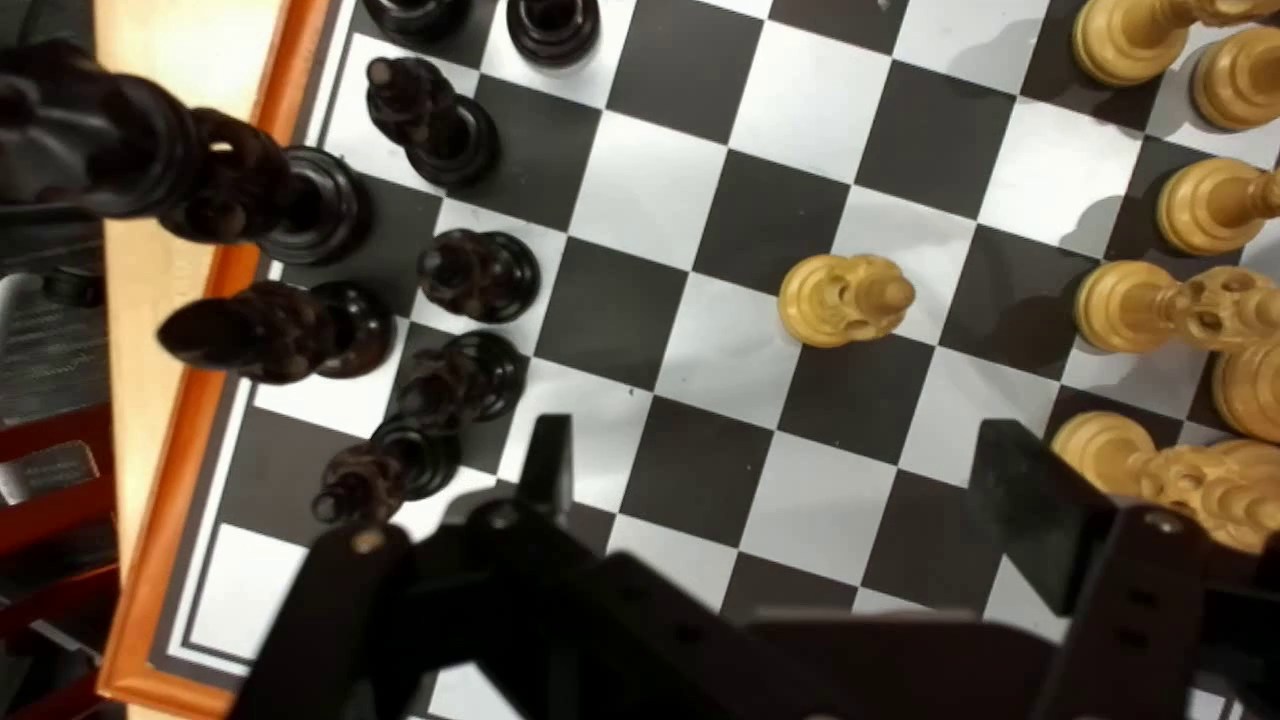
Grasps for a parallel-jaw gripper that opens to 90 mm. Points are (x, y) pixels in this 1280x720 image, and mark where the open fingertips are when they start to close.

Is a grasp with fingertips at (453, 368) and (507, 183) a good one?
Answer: No

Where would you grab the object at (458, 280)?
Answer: [[386, 237], [587, 300]]

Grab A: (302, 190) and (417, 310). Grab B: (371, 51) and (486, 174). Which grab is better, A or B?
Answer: B

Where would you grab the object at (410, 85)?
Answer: [[415, 1], [429, 227]]

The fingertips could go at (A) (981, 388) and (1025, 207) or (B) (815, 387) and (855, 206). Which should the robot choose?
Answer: B

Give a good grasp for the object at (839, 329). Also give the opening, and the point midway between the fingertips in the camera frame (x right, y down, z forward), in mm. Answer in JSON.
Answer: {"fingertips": [[828, 224], [839, 376]], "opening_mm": 42, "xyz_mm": [52, -16, 200]}

